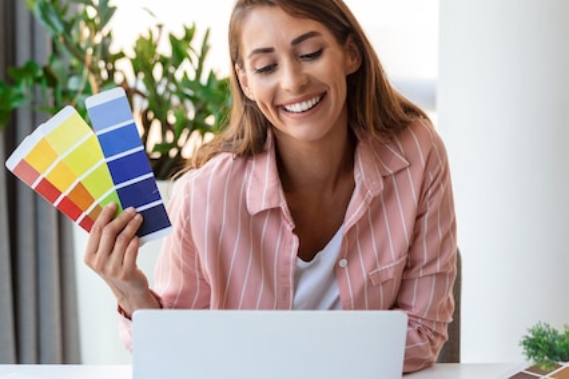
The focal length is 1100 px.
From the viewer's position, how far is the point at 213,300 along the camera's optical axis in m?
1.83

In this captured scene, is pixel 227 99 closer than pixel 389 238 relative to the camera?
No

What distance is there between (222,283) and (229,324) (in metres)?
0.62

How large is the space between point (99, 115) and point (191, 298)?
0.58 meters

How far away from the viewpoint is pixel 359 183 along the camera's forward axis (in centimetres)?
184

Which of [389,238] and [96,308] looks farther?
[96,308]

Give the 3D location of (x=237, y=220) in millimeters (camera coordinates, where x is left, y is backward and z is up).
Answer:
(79, -1829, -52)

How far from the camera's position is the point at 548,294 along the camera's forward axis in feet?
9.14

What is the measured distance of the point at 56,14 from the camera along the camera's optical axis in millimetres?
2900

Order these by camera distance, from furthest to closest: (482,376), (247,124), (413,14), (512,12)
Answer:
(413,14), (512,12), (247,124), (482,376)

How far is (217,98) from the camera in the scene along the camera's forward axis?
9.62 ft

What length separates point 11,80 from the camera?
3223mm

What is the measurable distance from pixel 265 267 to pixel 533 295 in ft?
3.88

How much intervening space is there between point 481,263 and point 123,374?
1444mm

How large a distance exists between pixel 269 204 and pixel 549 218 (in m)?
1.18

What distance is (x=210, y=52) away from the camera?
3503 mm

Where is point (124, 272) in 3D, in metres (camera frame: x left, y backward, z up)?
(0.23, -1.61, -0.12)

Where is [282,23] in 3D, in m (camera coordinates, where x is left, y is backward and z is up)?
(0.00, -1.78, 0.27)

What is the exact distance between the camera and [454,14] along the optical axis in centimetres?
285

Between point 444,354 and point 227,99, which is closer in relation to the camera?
point 444,354

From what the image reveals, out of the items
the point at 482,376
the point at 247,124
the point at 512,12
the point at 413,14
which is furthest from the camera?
the point at 413,14

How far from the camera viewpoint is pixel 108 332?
3099 millimetres

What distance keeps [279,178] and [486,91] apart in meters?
1.05
